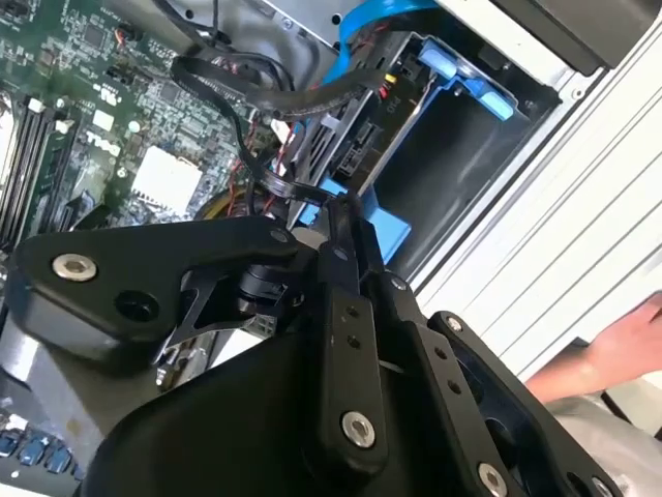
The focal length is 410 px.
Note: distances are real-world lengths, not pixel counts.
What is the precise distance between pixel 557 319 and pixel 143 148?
42.9 centimetres

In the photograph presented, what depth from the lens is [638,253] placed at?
386 millimetres

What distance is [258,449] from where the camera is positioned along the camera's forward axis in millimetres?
63

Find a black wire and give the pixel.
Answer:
(271, 186)

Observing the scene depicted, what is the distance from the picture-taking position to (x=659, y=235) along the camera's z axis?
0.376 m

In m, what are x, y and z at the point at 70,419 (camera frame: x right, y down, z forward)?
(-0.041, 0.027, 0.064)

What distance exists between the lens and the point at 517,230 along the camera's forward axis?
373 millimetres

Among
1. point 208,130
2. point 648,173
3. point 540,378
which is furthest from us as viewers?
point 540,378

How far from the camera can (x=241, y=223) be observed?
0.110 metres

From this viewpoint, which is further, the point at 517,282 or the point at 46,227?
the point at 517,282

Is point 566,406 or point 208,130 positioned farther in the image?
point 566,406

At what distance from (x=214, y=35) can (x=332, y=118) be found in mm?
131

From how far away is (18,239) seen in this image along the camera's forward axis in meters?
0.343

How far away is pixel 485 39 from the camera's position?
15.9 centimetres

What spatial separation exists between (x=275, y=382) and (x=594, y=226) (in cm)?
39.0

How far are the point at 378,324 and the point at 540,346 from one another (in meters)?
0.404

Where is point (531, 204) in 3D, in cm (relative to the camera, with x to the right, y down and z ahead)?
(17.8, -3.7, 36.0)

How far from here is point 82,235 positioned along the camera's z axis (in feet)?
0.256
